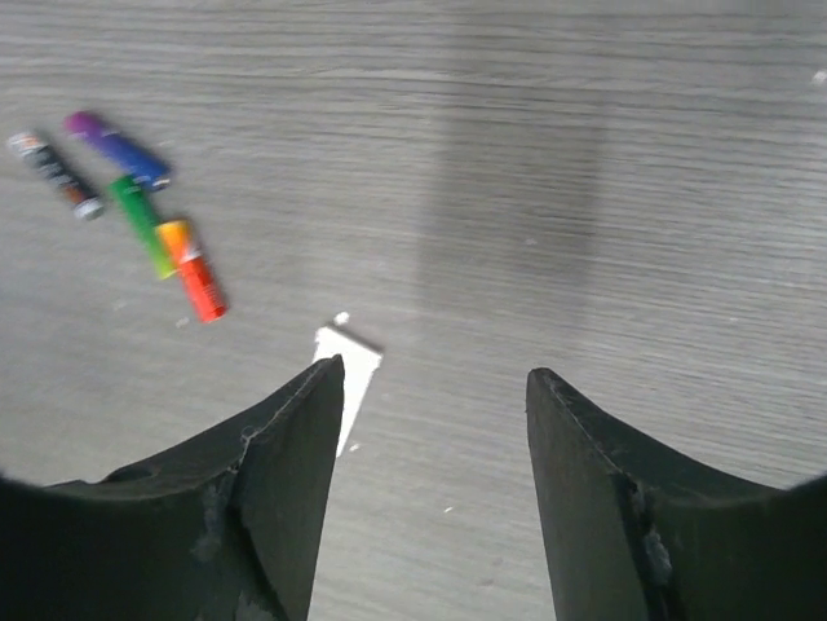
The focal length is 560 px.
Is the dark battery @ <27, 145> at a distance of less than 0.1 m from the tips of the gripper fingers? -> nope
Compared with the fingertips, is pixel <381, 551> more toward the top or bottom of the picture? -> bottom
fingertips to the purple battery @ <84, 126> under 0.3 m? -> yep
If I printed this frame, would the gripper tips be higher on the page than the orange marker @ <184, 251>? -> nope
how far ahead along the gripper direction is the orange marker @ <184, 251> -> 0.079 m
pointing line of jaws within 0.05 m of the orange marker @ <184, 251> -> nope
